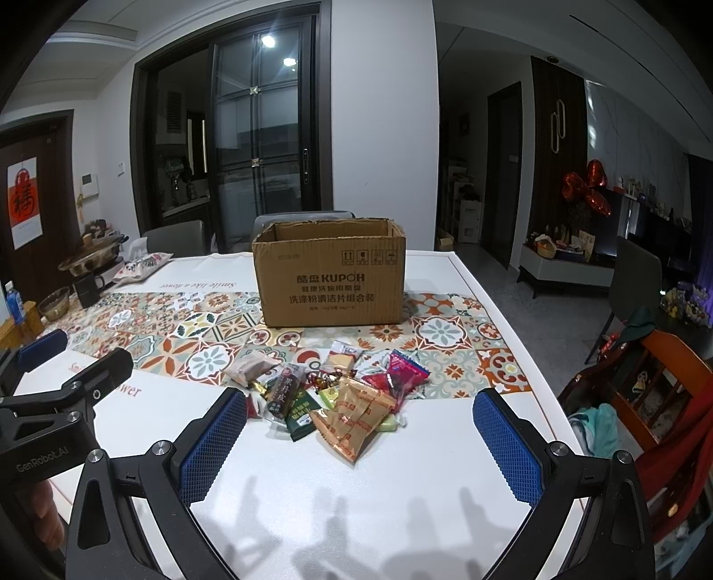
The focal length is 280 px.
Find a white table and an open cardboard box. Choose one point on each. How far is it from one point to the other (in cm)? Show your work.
White table: at (338, 504), depth ≈ 20.6 cm
Open cardboard box: at (332, 279), depth ≈ 41.6 cm
Difference across the image ≈ 22.5 cm
Depth difference = 41.6 - 20.6 = 21.0 cm
Straight-line distance = √(difference across the image² + depth difference²) = √(22.5² + 21.0²) = 30.8 cm
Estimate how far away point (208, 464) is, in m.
0.070
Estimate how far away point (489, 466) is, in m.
0.229
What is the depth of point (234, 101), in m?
1.262
